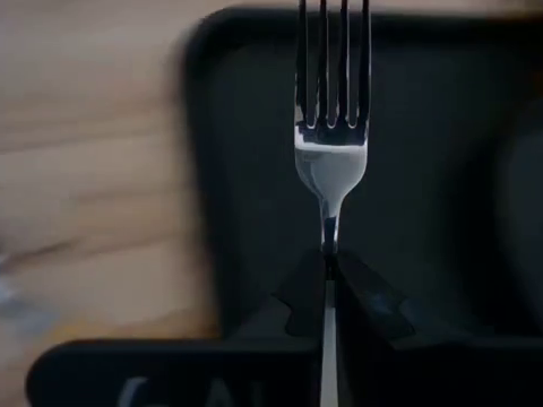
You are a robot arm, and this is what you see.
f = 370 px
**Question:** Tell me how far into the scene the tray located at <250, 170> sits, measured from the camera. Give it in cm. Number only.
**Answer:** 24.3

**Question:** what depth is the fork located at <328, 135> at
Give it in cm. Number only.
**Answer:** 11.3

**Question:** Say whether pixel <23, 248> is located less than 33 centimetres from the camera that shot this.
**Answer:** yes

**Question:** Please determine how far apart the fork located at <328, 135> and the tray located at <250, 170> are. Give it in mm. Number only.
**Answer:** 135

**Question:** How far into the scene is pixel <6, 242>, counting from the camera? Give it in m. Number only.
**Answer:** 0.201

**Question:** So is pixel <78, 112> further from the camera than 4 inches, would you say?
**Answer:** yes

